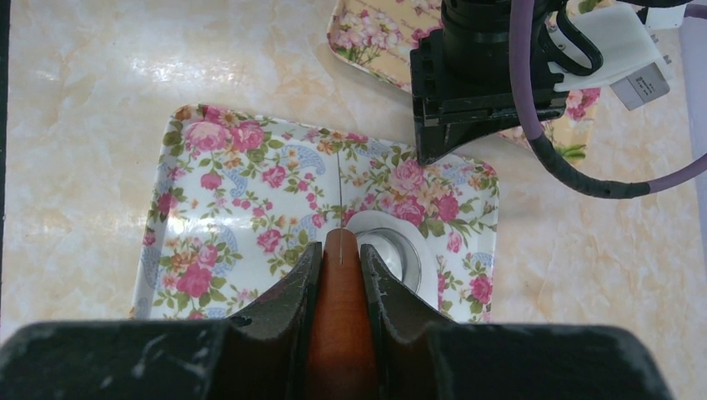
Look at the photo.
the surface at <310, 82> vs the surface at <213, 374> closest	surface at <213, 374>
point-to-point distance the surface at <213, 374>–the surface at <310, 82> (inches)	12
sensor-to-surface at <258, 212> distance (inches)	12
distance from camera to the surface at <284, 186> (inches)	12
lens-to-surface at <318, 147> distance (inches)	12
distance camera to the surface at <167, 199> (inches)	11
